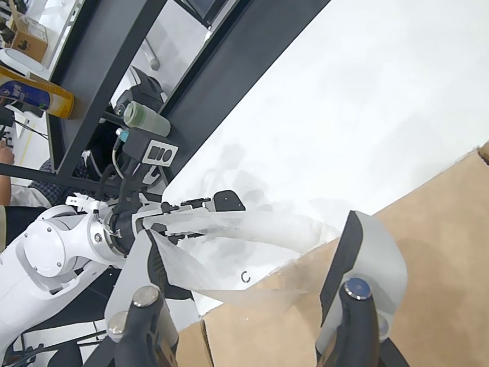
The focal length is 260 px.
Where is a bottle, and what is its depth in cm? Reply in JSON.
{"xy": [138, 116], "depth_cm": 80.7}
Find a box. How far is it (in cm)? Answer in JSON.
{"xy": [29, 40], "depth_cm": 119.5}
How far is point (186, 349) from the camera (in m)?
0.236
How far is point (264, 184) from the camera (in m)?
0.406
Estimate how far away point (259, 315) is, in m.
0.195
